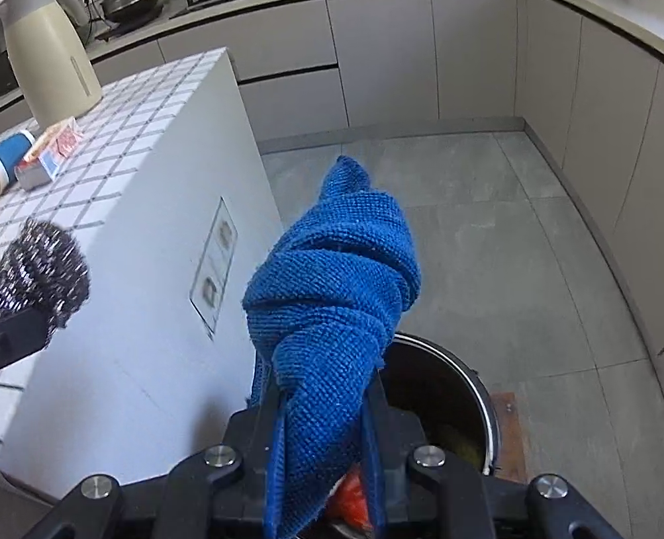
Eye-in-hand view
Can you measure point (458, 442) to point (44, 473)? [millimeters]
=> 392 mm
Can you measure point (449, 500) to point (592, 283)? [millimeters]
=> 1393 mm
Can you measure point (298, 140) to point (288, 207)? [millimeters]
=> 462 mm
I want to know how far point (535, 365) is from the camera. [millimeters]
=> 1026 mm
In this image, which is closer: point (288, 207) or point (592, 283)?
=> point (592, 283)
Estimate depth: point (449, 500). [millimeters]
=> 61 mm
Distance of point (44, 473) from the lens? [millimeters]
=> 188 mm
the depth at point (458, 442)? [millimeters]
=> 402 mm
